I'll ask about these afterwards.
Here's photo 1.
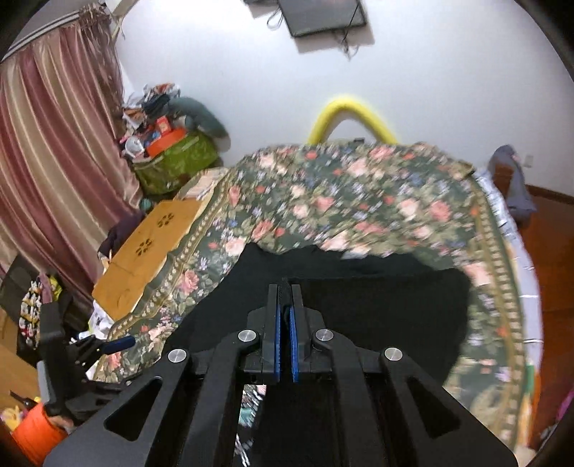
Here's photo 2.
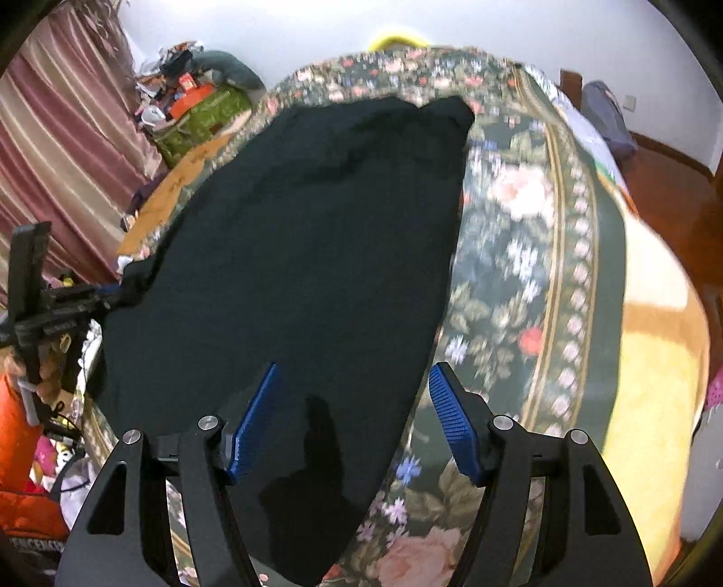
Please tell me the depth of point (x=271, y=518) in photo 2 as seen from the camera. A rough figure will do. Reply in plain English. The camera sees point (x=271, y=518) in photo 2 at a depth of 12 cm.
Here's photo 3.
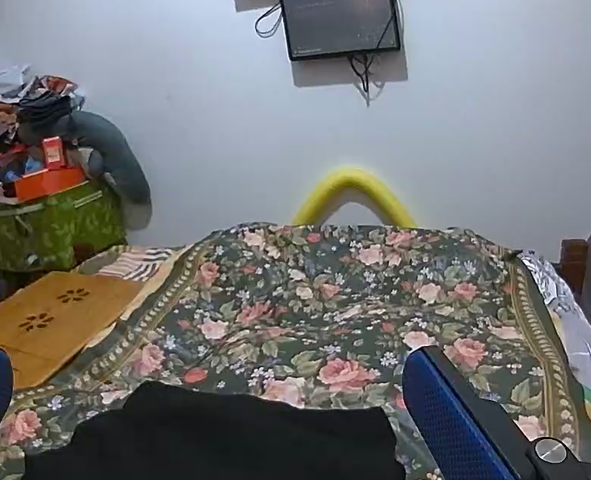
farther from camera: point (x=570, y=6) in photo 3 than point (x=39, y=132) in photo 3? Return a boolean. False
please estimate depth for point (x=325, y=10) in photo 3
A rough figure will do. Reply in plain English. Point (x=325, y=10) in photo 3 sits 146 cm from the camera.
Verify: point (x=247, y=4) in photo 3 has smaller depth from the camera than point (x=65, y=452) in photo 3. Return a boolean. False
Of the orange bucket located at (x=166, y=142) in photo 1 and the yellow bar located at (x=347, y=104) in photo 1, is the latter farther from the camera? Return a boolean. False
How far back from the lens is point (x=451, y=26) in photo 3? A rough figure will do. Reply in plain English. The depth of point (x=451, y=26) in photo 3 is 145 cm.
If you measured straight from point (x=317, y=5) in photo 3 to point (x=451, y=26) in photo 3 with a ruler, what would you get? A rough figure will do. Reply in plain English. Between point (x=317, y=5) in photo 3 and point (x=451, y=26) in photo 3, the distance is 48 cm.
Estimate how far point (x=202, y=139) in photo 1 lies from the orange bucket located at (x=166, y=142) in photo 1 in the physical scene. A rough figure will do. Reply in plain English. Between the orange bucket located at (x=166, y=142) in photo 1 and point (x=202, y=139) in photo 1, the distance is 31 cm.
